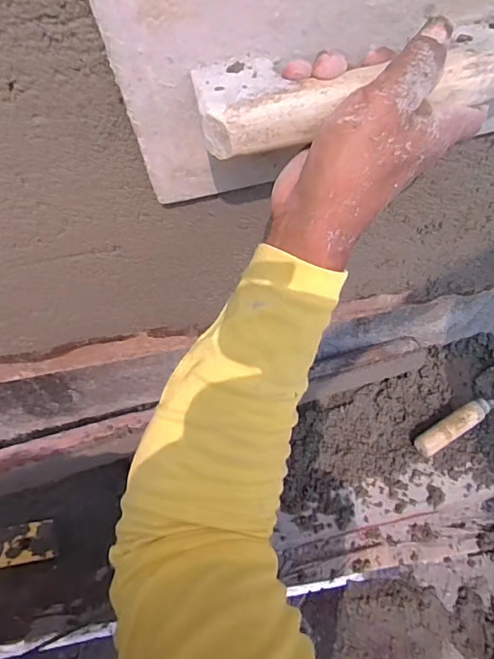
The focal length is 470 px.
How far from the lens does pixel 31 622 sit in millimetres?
679

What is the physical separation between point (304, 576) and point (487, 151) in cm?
60.0

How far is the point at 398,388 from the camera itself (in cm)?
71.6

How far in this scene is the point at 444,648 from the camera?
612mm

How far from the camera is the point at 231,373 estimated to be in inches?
11.56

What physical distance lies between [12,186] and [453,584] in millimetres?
718

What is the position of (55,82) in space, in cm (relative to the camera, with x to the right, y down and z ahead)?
(-11.4, -14.9, 29.5)

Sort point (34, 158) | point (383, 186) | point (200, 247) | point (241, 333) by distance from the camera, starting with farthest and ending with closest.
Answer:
point (200, 247) > point (34, 158) > point (241, 333) > point (383, 186)

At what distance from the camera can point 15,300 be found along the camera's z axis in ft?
1.492

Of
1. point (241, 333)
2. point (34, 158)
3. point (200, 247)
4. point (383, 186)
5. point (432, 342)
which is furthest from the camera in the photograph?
point (432, 342)

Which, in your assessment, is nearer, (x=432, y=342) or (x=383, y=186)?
(x=383, y=186)

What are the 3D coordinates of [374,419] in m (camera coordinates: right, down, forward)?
(0.194, 0.136, 0.697)

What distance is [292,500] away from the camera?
650 millimetres

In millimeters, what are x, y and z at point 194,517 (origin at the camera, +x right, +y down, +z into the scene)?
(-33, 123, 312)

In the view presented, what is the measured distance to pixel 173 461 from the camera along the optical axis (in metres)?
0.315

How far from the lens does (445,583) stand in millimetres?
649

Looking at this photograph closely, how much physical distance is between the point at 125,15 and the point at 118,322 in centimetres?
30.8

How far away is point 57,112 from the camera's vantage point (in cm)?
31.1

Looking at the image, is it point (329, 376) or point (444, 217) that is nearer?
point (444, 217)

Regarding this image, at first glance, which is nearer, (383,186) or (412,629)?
(383,186)

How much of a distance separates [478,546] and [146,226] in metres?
0.642

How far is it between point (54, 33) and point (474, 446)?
69.6cm

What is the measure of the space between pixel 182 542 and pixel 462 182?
38.1 centimetres
